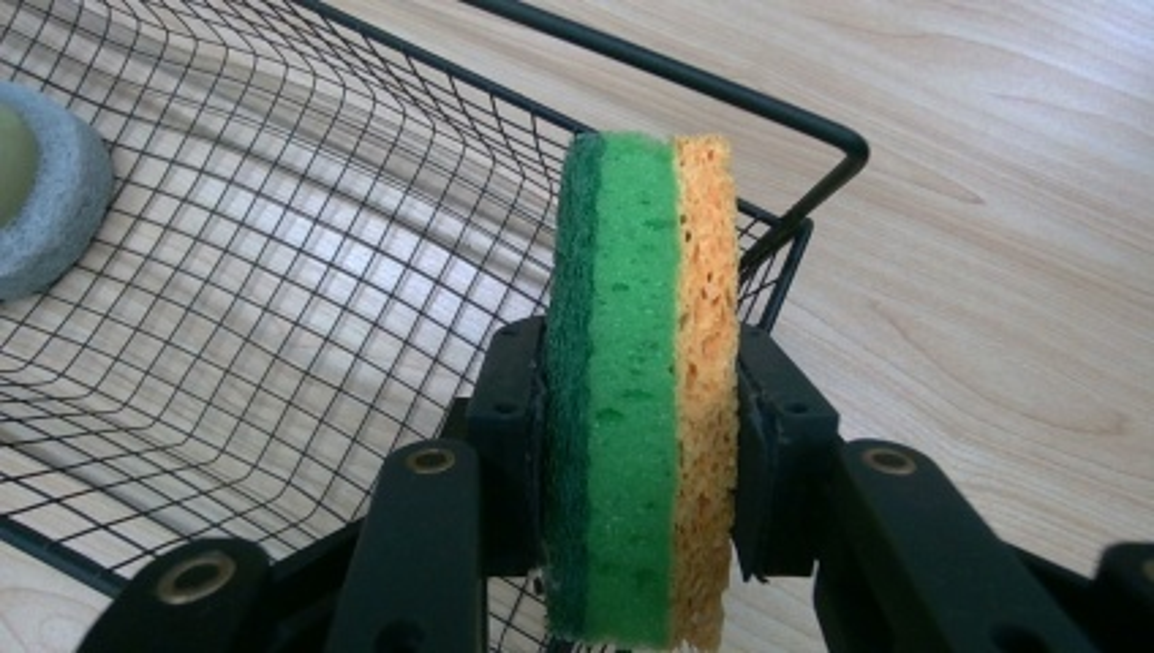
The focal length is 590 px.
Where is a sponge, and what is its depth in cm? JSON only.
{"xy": [53, 156], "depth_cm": 20.6}
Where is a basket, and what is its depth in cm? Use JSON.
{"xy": [251, 346], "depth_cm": 21.4}
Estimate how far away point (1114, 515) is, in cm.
20.3
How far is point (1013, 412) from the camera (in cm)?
21.0
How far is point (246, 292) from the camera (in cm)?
21.8
